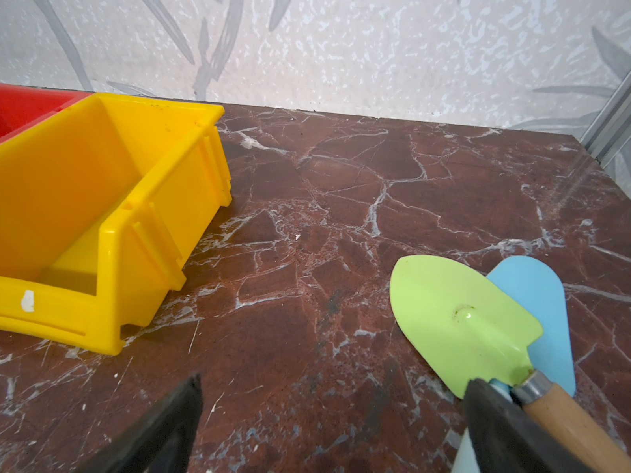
Question: What's the depth of the point at (466, 284) in this frame?
A. 10 cm B. 3 cm C. 5 cm D. 19 cm
Answer: D

Question: What's the depth of the green trowel @ (464, 319) in this frame?
A. 5 cm B. 17 cm C. 9 cm
Answer: B

Question: What's the depth of the point at (160, 364) in this frame?
A. 17 cm B. 62 cm C. 33 cm D. 116 cm
Answer: A

Question: What's the depth of the point at (628, 244) in this frame?
A. 23 cm B. 44 cm
Answer: A

Question: What's the depth of the point at (324, 237) in this frame?
A. 24 cm B. 16 cm
Answer: A

